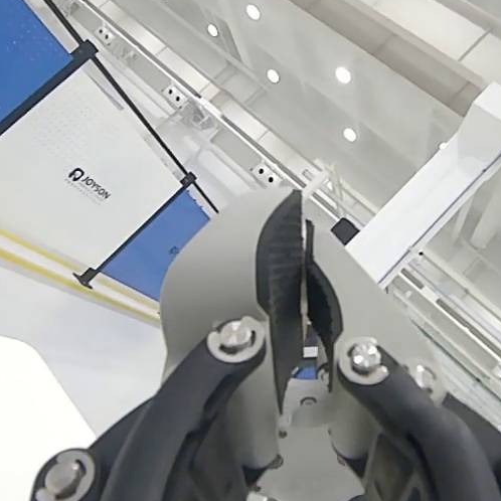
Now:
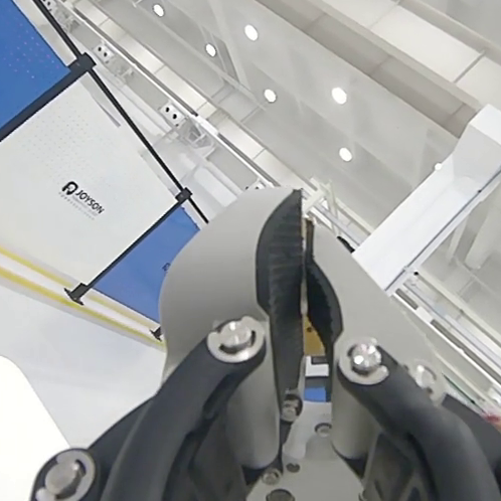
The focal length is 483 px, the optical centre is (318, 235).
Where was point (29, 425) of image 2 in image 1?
[47, 404]
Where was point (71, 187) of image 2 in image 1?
[78, 173]
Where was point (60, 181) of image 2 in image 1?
[67, 168]
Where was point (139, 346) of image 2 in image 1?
[148, 328]
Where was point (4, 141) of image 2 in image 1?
[10, 129]
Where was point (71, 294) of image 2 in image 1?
[81, 278]
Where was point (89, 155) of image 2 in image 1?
[93, 141]
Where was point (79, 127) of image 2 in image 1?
[83, 113]
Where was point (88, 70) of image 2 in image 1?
[90, 57]
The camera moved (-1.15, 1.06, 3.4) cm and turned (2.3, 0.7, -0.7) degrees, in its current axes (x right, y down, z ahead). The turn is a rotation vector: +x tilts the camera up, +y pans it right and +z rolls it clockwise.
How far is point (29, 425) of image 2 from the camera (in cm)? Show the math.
Same point in image 1: (47, 404)
Lens distortion: too large to triangulate
Depth by eye ≈ 59.0 cm
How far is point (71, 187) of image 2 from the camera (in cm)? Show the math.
Same point in image 1: (78, 173)
Lens distortion: small
Corrected for the turn = (78, 173) rotated by (-2.3, -0.7, 0.7) degrees = (72, 189)
Shift in y = 189 - 187 = 2 px, too small to triangulate
Depth by eye ≈ 274.5 cm
